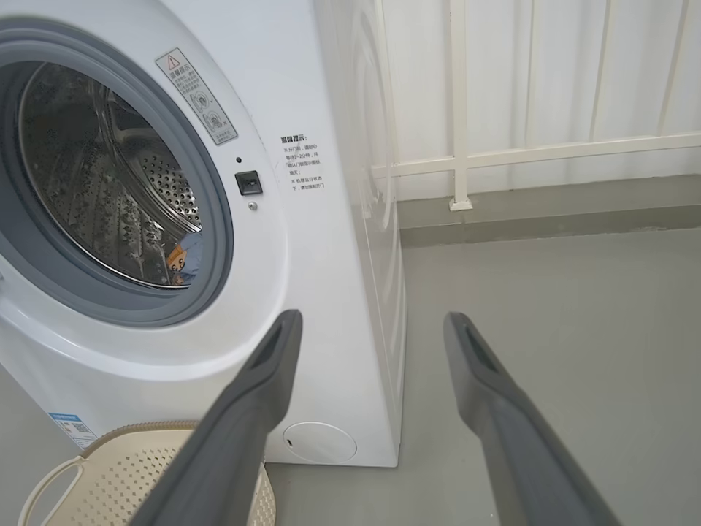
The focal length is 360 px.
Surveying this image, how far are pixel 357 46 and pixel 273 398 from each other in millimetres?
416

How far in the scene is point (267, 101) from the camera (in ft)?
0.939

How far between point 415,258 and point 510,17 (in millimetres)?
687

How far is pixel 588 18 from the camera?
0.859 m

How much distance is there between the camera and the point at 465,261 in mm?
1016

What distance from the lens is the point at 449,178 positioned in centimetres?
115.4

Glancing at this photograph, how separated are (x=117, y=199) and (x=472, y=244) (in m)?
0.934

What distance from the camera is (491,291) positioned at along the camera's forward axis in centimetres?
86.9

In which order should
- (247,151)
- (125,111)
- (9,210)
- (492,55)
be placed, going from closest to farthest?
(247,151), (9,210), (125,111), (492,55)

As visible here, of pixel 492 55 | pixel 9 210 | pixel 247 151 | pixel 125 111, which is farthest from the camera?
pixel 492 55

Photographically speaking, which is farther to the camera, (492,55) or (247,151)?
(492,55)

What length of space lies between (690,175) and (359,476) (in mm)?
1344

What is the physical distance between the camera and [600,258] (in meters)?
0.914

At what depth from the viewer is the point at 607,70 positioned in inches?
35.83

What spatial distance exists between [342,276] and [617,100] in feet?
3.491

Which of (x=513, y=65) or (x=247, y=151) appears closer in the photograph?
(x=247, y=151)

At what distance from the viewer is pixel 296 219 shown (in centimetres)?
33.7

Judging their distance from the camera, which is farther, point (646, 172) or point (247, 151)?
point (646, 172)

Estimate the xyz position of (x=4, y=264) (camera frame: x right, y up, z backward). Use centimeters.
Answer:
(-44.4, -0.2, -45.2)

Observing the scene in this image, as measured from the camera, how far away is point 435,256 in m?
1.077

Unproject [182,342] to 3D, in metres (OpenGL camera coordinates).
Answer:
(-0.219, -0.104, -0.472)

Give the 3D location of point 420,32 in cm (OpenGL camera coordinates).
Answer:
(18.8, 61.4, -92.9)

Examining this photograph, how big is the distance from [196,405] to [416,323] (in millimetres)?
486
